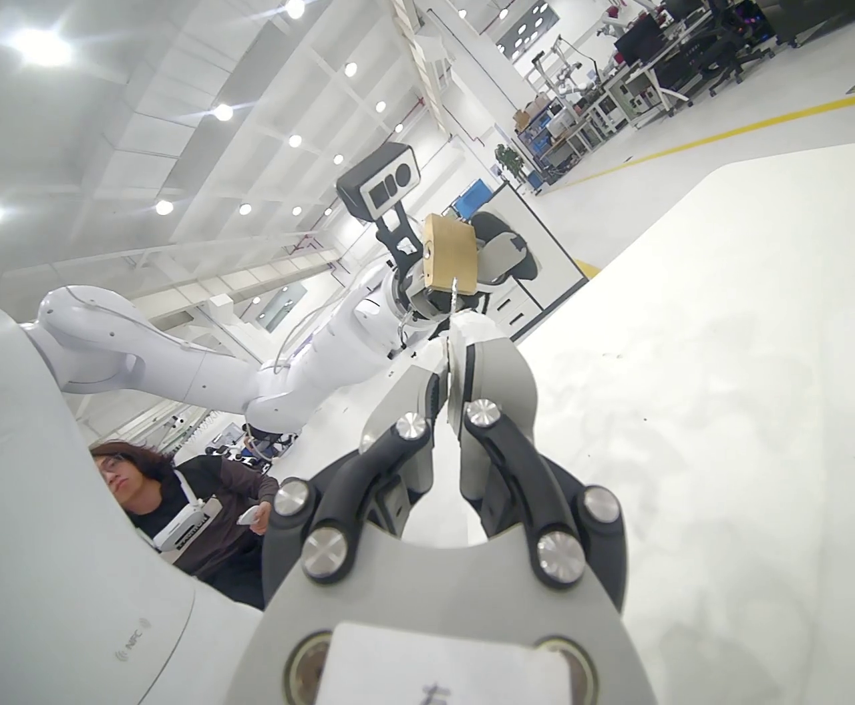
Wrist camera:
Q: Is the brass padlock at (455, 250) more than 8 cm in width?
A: No.
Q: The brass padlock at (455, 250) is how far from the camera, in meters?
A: 0.25 m.
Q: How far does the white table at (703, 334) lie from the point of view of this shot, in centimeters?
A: 29 cm.
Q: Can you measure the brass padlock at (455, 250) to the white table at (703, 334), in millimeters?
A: 249 mm.
